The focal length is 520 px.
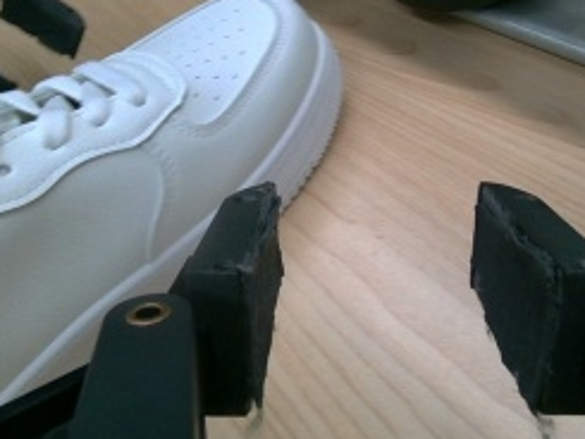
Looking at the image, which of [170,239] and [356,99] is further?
[356,99]

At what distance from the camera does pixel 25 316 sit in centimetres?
16.6

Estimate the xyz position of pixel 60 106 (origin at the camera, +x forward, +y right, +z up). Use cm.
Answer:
(17.9, -7.7, 3.8)

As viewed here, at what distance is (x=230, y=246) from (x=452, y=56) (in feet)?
0.683

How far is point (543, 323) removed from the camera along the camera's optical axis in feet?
0.238

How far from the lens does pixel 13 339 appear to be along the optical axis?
0.166m

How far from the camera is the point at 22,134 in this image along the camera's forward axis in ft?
0.528

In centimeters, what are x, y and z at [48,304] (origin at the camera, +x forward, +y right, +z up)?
(17.0, -7.6, -2.6)

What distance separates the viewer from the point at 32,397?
69 mm

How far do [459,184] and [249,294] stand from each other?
0.155m

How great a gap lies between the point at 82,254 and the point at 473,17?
0.683ft

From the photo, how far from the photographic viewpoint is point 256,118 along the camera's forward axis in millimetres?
197

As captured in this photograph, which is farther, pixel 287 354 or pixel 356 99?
pixel 356 99

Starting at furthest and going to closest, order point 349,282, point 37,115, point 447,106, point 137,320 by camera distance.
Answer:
point 447,106 > point 349,282 > point 37,115 > point 137,320

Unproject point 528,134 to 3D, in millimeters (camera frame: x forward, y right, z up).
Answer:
(211, 100, 36)

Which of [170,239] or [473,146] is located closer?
[170,239]

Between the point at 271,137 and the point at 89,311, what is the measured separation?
0.293 feet

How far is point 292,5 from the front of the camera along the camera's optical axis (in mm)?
216

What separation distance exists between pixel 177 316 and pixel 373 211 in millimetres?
152

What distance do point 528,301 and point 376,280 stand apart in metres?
0.120

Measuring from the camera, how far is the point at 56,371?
0.601ft

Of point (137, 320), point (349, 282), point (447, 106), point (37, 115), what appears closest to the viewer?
point (137, 320)

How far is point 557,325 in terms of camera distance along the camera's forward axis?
7.1 cm
